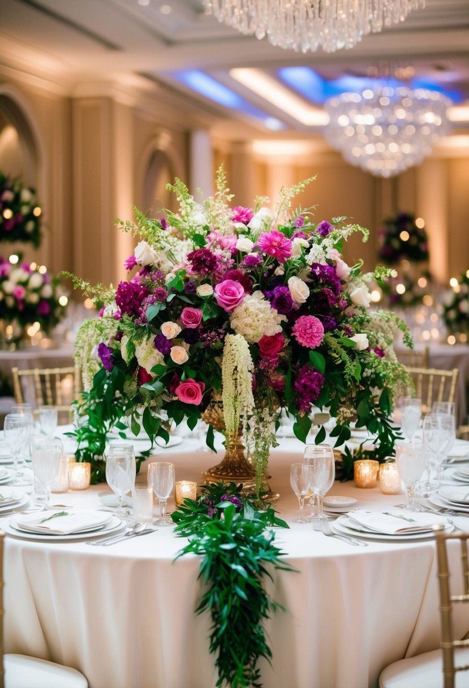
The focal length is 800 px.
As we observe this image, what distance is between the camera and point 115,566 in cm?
187

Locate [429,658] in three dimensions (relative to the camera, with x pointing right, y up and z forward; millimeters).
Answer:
(481, -778, 1979)

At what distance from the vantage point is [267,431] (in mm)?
2223

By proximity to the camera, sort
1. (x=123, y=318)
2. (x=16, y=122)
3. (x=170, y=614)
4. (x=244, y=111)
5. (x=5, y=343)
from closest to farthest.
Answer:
(x=170, y=614) < (x=123, y=318) < (x=5, y=343) < (x=16, y=122) < (x=244, y=111)

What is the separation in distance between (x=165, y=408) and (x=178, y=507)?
11.7 inches

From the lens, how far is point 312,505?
2246 millimetres

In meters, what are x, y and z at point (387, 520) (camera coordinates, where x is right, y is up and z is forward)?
(0.40, -0.46, 2.10)

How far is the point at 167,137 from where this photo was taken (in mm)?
10141

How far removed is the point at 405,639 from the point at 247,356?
2.69 feet

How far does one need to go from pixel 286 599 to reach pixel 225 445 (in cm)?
75

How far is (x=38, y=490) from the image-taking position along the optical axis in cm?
229

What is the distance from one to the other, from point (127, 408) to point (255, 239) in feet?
2.12

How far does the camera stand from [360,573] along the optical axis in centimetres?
188

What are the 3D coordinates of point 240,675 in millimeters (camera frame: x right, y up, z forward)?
(14, -721, 1738)

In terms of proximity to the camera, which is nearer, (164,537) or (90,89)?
(164,537)

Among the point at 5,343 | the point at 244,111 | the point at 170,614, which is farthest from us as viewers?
the point at 244,111

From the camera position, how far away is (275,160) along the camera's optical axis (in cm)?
1392

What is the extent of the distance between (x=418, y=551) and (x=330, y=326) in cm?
68

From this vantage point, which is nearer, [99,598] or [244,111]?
[99,598]

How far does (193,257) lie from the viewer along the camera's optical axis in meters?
2.29

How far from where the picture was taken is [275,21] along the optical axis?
4285mm

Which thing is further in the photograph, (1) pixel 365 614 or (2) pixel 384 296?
(2) pixel 384 296

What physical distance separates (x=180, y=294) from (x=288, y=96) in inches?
350
